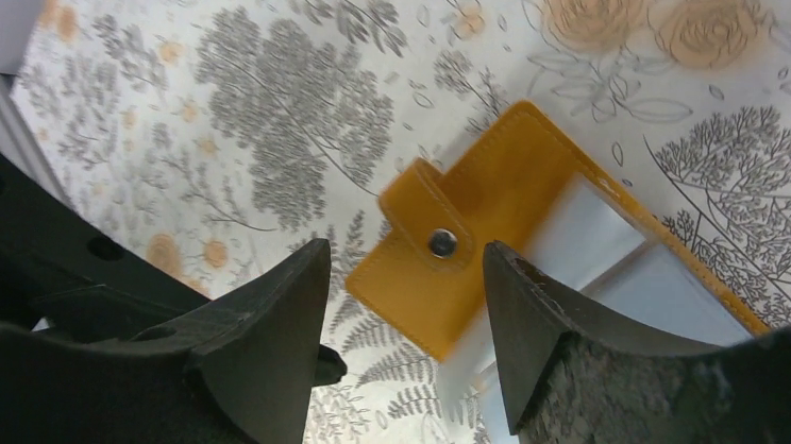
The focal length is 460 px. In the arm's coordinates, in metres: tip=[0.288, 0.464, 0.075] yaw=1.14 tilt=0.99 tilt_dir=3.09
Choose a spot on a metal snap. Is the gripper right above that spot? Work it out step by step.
Metal snap: pixel (442, 241)
Going straight down, the gripper lands at: (425, 247)
Offset right in the image: about 0.006 m
Offset up in the image: about 0.002 m
Image right, in the arm's axes = (cos(yaw), sin(yaw)) = (cos(1.14), sin(1.14)) = (0.418, 0.909)
Image up, in the arm's axes = (-sin(yaw), cos(yaw)) = (-0.909, 0.418)
Move = offset right * image right + offset up * image up = 0.006 * (0.418, 0.909) + 0.002 * (-0.909, 0.418) = (0.001, 0.006) m
New position = tip + move = (0.288, 0.464) + (0.001, 0.006) = (0.289, 0.470) m
Length of the move = sqrt(0.001^2 + 0.006^2) = 0.006 m
Lined up (within 0.02 m)? 0.006 < 0.02, so yes
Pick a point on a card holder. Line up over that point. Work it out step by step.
Card holder: pixel (481, 204)
Going straight down, the gripper lands at: (425, 247)
Offset right in the image: about 0.016 m
Offset up in the image: about 0.015 m
Image right, in the arm's axes = (cos(yaw), sin(yaw)) = (cos(1.14), sin(1.14)) = (0.418, 0.909)
Image up, in the arm's axes = (-sin(yaw), cos(yaw)) = (-0.909, 0.418)
Move = offset right * image right + offset up * image up = 0.016 * (0.418, 0.909) + 0.015 * (-0.909, 0.418) = (-0.007, 0.021) m
New position = tip + move = (0.288, 0.464) + (-0.007, 0.021) = (0.281, 0.485) m
Length of the move = sqrt((-0.007)^2 + 0.021^2) = 0.022 m
Lined up before the move (within 0.02 m)? 0.022 >= 0.02, so no
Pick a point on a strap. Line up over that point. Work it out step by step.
Strap: pixel (415, 204)
Going straight down, the gripper lands at: (425, 247)
Offset right in the image: about -0.002 m
Offset up in the image: about 0.014 m
Image right, in the arm's axes = (cos(yaw), sin(yaw)) = (cos(1.14), sin(1.14)) = (0.418, 0.909)
Image up, in the arm's axes = (-sin(yaw), cos(yaw)) = (-0.909, 0.418)
Move = offset right * image right + offset up * image up = -0.002 * (0.418, 0.909) + 0.014 * (-0.909, 0.418) = (-0.014, 0.004) m
New position = tip + move = (0.288, 0.464) + (-0.014, 0.004) = (0.274, 0.468) m
Length of the move = sqrt((-0.014)^2 + 0.004^2) = 0.015 m
Lined up before the move (within 0.02 m)? 0.015 < 0.02, so yes
